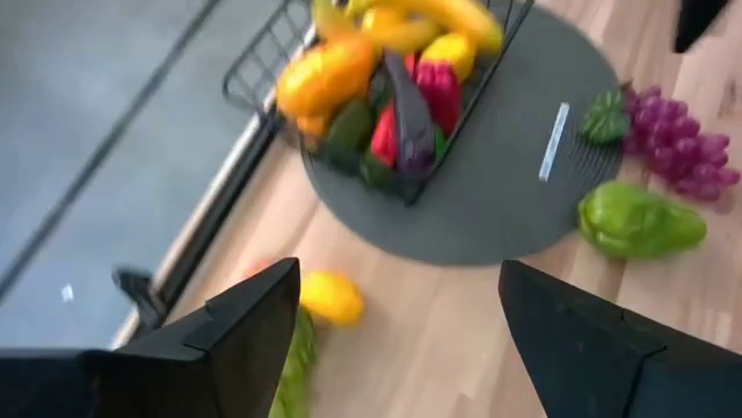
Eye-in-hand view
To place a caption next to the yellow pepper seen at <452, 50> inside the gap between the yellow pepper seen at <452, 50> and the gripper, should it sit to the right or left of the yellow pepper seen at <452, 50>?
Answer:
Left.
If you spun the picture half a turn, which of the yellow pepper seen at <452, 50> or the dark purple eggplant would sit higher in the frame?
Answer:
The dark purple eggplant.
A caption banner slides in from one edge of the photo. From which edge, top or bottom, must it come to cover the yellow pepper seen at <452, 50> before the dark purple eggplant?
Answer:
Top.
